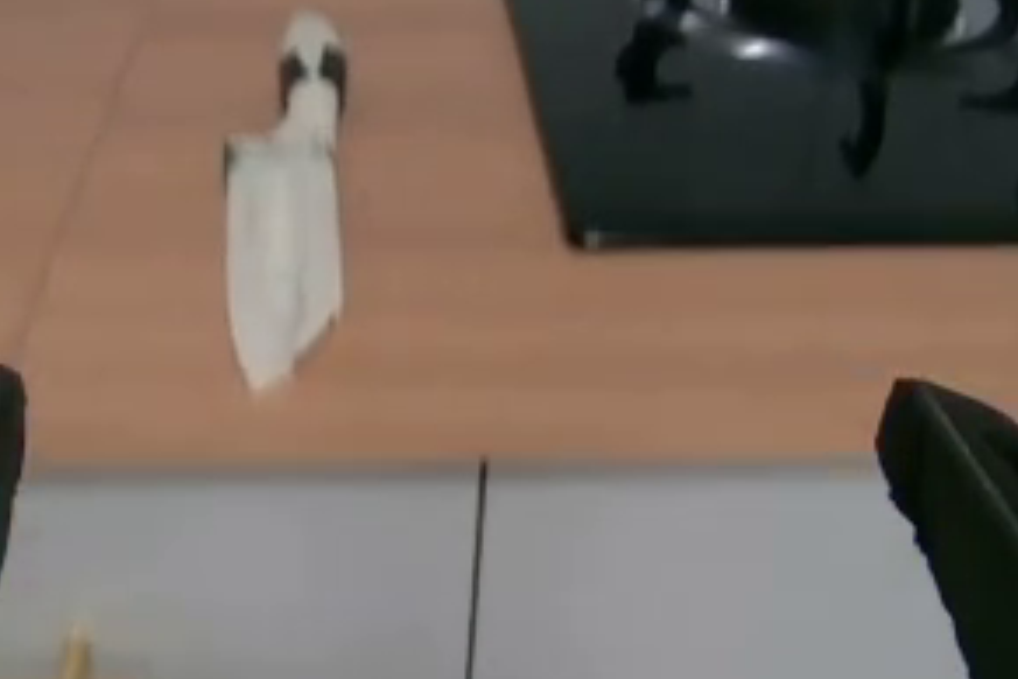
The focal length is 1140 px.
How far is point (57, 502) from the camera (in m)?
0.365
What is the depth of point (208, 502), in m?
0.366
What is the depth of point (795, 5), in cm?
53.9
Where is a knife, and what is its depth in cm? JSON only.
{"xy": [281, 204], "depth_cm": 40.6}
